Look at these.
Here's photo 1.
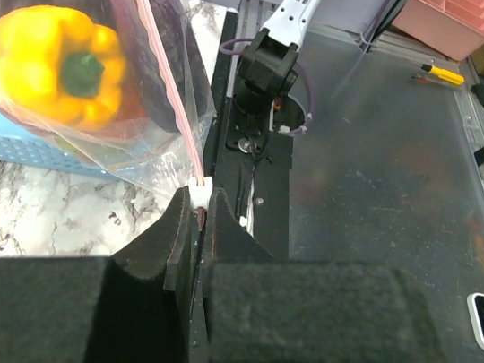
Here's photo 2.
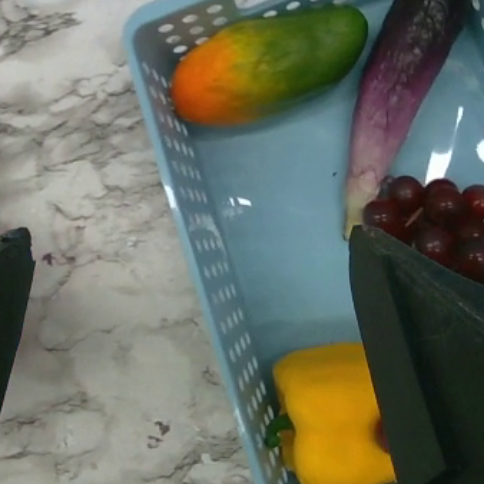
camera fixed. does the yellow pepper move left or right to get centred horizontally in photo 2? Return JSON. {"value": "left"}
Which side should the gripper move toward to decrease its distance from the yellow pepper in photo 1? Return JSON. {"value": "left"}
